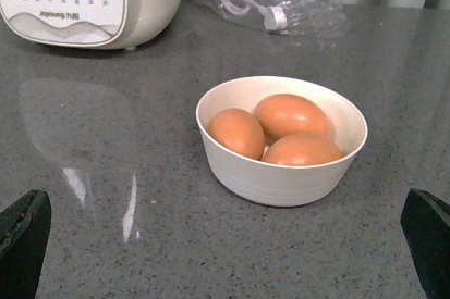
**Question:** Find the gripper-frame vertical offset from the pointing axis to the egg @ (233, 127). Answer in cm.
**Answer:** down 9.4 cm

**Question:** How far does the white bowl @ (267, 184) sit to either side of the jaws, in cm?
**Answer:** right 4.5 cm

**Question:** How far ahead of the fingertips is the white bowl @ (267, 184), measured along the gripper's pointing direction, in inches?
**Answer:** 5.3 in

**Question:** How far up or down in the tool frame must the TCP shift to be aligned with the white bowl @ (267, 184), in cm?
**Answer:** down 11.0 cm

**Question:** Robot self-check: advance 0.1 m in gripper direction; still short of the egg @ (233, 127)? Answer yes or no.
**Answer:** yes

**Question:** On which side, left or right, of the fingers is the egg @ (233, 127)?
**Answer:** right

